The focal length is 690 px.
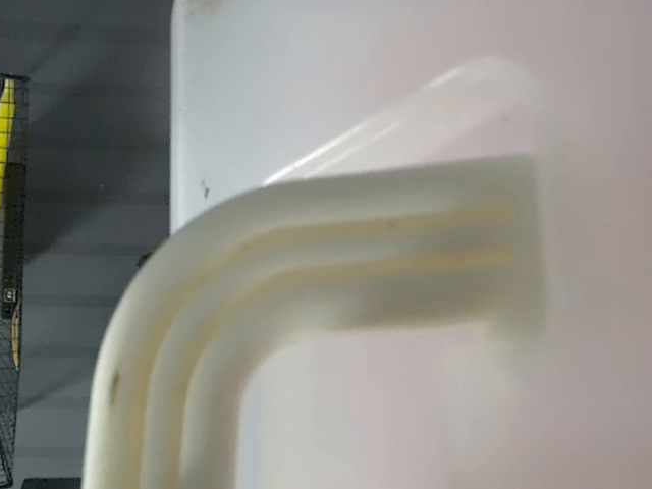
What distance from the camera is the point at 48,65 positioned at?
27.79 inches

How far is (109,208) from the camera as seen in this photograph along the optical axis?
0.741 metres

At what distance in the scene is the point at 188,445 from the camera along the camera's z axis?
3.18 inches

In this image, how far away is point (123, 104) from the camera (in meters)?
0.737

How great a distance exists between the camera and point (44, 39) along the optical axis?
0.702 metres

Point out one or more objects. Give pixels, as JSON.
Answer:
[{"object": "C-shaped handle", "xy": [267, 259]}]

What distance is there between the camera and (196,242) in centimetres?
8.4
